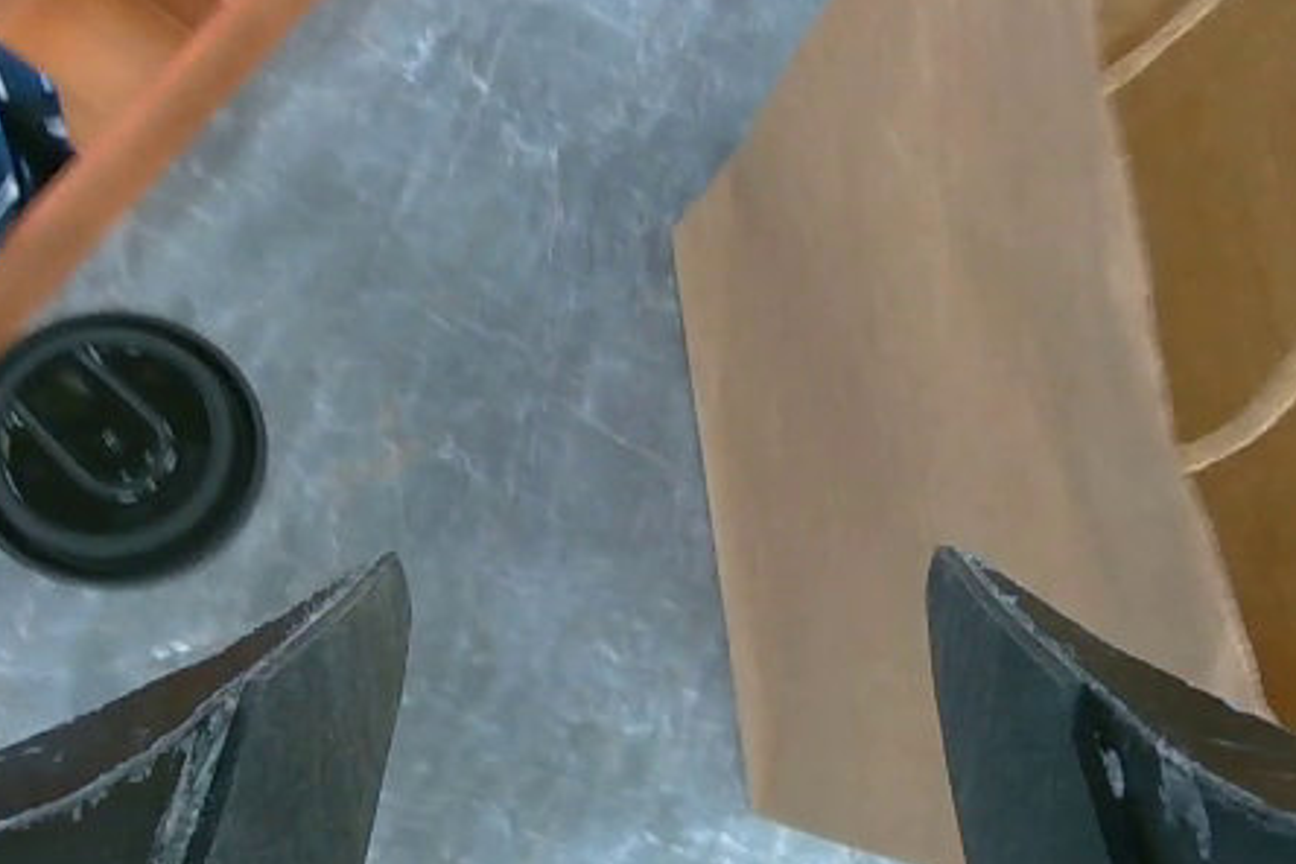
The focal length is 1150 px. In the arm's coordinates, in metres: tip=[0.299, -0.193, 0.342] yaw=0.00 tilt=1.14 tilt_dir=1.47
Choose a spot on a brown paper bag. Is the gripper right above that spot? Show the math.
Brown paper bag: pixel (955, 267)
Spot straight below the gripper: (497, 686)
Error right in the image: about 0.097 m
Error up in the image: about 0.094 m
Image right, in the arm's axes = (cos(yaw), sin(yaw)) = (cos(0.00), sin(0.00)) = (1.000, 0.000)
Image up, in the arm's axes = (-sin(yaw), cos(yaw)) = (0.000, 1.000)
Move = error right * image right + error up * image up = 0.097 * (1.000, 0.000) + 0.094 * (0.000, 1.000) = (0.097, 0.094) m
Goal = tip + move = (0.299, -0.193) + (0.097, 0.094) = (0.396, -0.099) m
Length of the move = sqrt(0.097^2 + 0.094^2) = 0.135 m
Lined up (within 0.02 m)? 0.135 >= 0.02, so no
